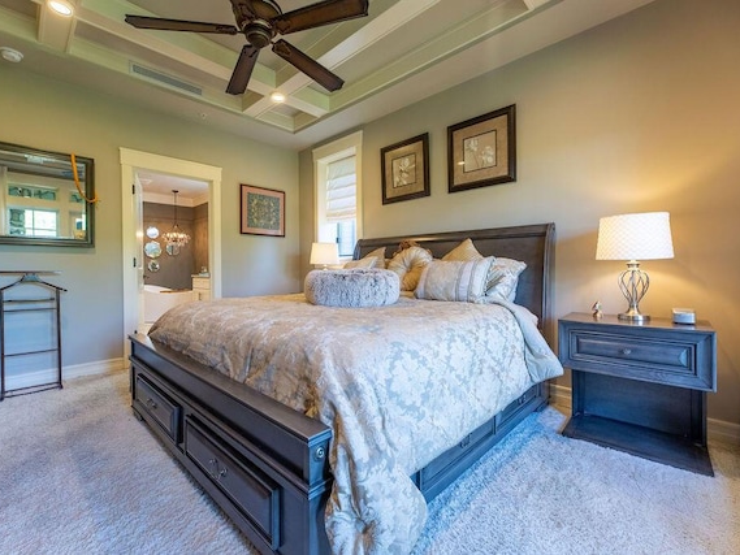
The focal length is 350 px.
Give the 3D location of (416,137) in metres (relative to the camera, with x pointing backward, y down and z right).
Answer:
(-3.70, -1.47, 0.48)

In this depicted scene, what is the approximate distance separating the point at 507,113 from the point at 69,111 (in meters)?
4.01

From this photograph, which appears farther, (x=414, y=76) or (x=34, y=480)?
(x=414, y=76)

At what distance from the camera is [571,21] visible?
8.42ft

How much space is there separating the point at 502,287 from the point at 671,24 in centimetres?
201

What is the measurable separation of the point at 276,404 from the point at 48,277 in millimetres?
3274

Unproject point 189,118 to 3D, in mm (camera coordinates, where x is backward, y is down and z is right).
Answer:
(-3984, -1828, -2091)

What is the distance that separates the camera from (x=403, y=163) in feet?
12.6

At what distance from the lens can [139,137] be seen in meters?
3.65

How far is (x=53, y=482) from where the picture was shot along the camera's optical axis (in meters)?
1.69

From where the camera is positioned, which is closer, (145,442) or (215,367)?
(215,367)

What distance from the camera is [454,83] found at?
3376 mm

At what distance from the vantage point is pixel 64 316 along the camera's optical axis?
324cm

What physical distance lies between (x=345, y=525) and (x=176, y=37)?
3646mm

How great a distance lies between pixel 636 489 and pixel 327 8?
9.47 feet

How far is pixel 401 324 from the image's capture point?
1586 millimetres

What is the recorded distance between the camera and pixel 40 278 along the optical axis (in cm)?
312

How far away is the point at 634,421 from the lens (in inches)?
94.1

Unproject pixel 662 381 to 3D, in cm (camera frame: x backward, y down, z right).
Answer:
(-199, 57, 160)

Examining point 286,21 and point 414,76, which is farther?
point 414,76

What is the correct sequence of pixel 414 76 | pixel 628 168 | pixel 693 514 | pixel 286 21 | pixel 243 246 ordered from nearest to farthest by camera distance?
pixel 693 514
pixel 286 21
pixel 628 168
pixel 414 76
pixel 243 246

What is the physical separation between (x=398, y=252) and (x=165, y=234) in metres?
6.97

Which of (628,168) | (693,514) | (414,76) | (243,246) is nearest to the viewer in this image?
(693,514)
